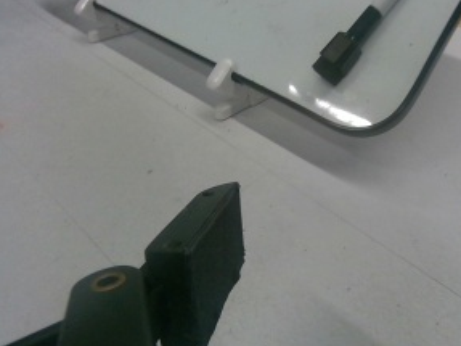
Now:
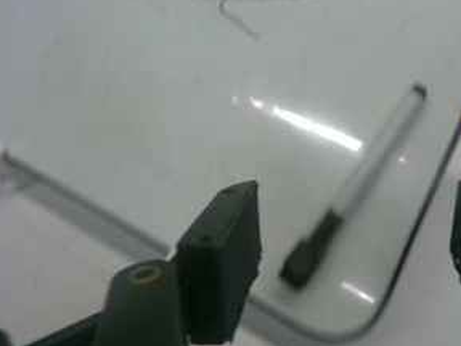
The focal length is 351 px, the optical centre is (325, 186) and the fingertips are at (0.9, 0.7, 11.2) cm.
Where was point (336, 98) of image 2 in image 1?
out of view
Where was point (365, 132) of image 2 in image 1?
out of view
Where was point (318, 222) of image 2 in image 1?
[359, 15]
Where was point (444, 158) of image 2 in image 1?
out of view
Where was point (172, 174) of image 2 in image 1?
[230, 3]
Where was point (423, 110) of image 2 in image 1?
out of view
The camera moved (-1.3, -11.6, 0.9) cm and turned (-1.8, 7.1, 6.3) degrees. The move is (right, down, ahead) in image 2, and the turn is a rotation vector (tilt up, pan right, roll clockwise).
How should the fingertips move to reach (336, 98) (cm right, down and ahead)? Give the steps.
In image 1: out of view, so can't triangulate
Estimated depth: about 19.2 cm
Right of the camera = (x - centre x) * depth / focal length = (336 - 325) * 19.2 / 351 = 0.6 cm
Down from the camera = (y - centre y) * depth / focal length = (98 - 186) * 19.2 / 351 = -4.8 cm
Offset = (right, down, depth) - fingertips = (0.6, -4.8, 19.2) - (0.9, 0.7, 11.2) = (-0.3, -5.5, 8.0) cm
Is that point where the fingertips would close? no
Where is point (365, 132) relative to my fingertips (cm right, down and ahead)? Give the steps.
In image 1: out of view, so can't triangulate
Estimated depth: about 18.6 cm
Right of the camera = (x - centre x) * depth / focal length = (365 - 325) * 18.6 / 351 = 2.1 cm
Down from the camera = (y - centre y) * depth / focal length = (132 - 186) * 18.6 / 351 = -2.9 cm
Offset = (right, down, depth) - fingertips = (2.1, -2.9, 18.6) - (0.9, 0.7, 11.2) = (1.2, -3.6, 7.4) cm
Is that point where the fingertips would close? no
